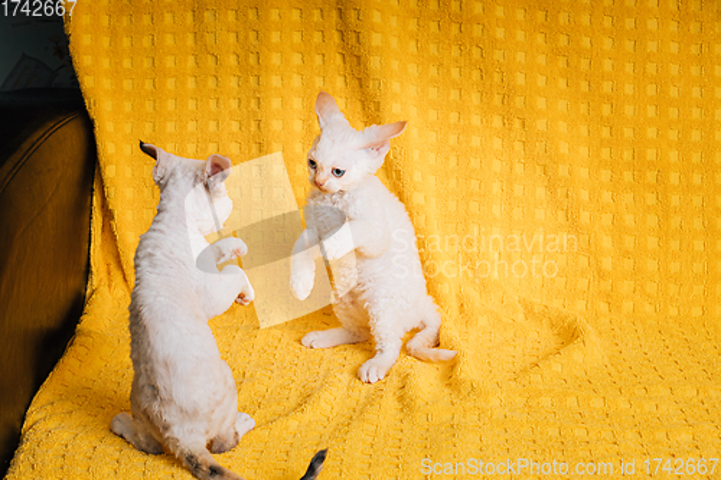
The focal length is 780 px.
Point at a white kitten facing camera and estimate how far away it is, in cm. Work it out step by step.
Position in the image: (362, 248)
Edges: (325, 92), (391, 366)
Span in pixels = √((391 − 325)² + (366 − 92)²) = 282 px
True span ≈ 24.0 cm
Distance = focal length × true span ÷ span in pixels = 780 × 24.0 ÷ 282 = 66.4 cm
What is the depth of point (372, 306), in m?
0.674
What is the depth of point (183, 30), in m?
0.744
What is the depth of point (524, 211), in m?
0.772
